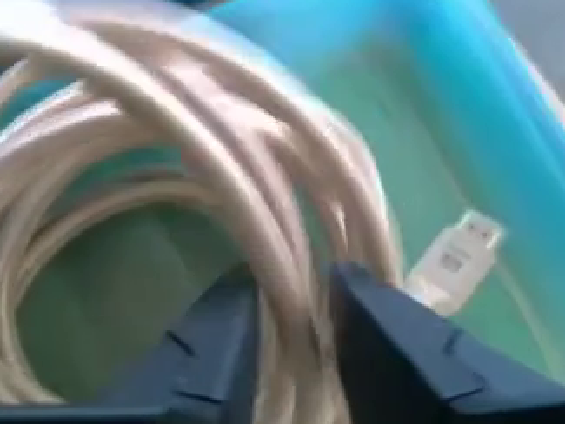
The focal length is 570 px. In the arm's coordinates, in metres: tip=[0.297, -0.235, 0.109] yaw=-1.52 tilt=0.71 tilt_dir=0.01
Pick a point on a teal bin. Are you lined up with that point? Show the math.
Teal bin: pixel (407, 59)
Going straight down, the gripper lands at: (302, 280)
Error right in the image ≈ 0.059 m
Error up in the image ≈ 0.111 m
Image right, in the arm's axes = (cos(yaw), sin(yaw)) = (cos(-1.52), sin(-1.52)) = (0.051, -0.999)
Image up, in the arm's axes = (-sin(yaw), cos(yaw)) = (0.999, 0.051)
Move = error right * image right + error up * image up = 0.059 * (0.051, -0.999) + 0.111 * (0.999, 0.051) = (0.114, -0.053) m
New position = tip + move = (0.297, -0.235) + (0.114, -0.053) = (0.411, -0.288) m
Distance to move = sqrt(0.114^2 + (-0.053)^2) = 0.126 m
Lined up (within 0.02 m)? 0.126 >= 0.02, so no
